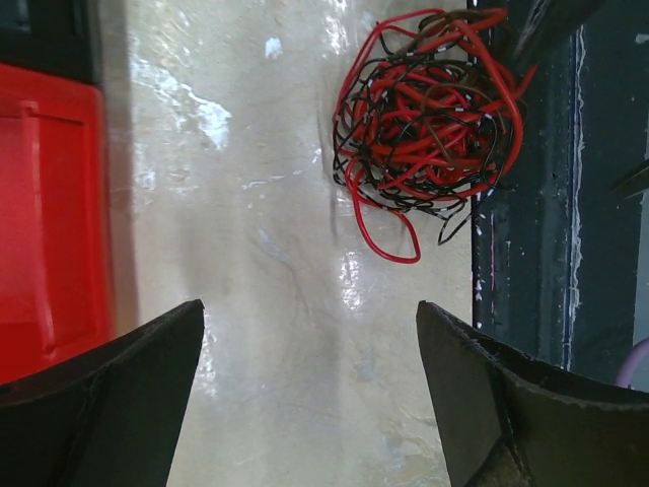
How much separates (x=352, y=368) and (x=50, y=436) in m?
0.18

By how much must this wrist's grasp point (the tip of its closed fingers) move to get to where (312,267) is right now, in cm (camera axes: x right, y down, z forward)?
(-0.2, -1.3, 7.2)

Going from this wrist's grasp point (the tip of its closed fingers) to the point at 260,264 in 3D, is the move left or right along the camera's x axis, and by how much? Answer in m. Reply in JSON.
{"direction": "left", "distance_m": 0.030}

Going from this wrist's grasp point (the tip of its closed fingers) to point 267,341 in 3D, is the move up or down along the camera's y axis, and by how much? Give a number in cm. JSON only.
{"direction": "down", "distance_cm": 2.9}

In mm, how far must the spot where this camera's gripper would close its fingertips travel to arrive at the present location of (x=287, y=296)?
74

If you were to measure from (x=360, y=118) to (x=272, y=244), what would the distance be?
0.261 ft

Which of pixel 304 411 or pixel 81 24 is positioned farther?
pixel 304 411

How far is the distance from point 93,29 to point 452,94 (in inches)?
6.02

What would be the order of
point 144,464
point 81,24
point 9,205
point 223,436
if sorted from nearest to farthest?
point 144,464 < point 81,24 < point 9,205 < point 223,436

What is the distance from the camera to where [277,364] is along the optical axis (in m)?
0.23

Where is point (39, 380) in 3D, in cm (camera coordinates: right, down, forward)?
(-5.8, 2.6, 7.7)

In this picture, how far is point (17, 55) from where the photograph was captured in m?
0.14

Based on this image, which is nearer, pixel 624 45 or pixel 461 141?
pixel 461 141

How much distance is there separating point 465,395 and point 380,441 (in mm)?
170

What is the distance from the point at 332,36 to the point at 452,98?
81 mm

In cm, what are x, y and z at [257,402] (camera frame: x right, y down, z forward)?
(-4.3, 8.9, 22.6)

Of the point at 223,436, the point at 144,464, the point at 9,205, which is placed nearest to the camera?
the point at 144,464

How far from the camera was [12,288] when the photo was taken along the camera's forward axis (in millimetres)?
192

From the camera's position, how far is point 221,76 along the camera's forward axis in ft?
0.65

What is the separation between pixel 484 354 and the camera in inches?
3.66

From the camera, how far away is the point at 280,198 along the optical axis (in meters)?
0.21

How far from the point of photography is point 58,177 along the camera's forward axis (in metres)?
0.15

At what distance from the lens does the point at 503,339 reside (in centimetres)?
24.6

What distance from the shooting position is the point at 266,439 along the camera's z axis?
0.23m

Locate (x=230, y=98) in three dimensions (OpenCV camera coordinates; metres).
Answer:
(-0.051, -0.075, 0.199)

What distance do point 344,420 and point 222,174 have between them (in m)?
0.16

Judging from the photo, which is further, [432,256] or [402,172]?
[432,256]
